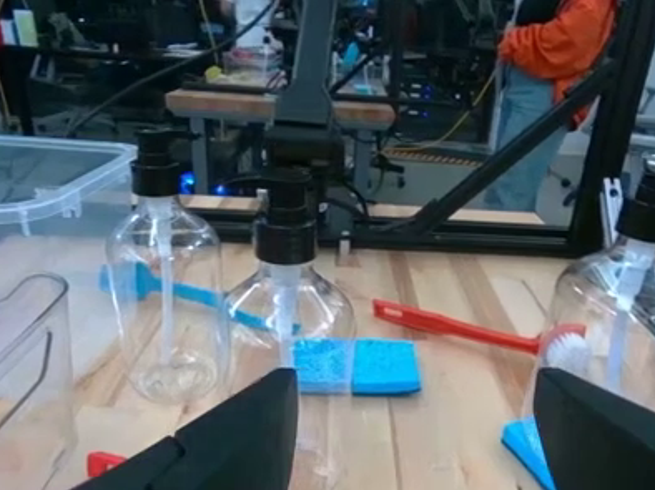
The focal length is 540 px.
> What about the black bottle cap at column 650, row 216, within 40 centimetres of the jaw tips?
yes
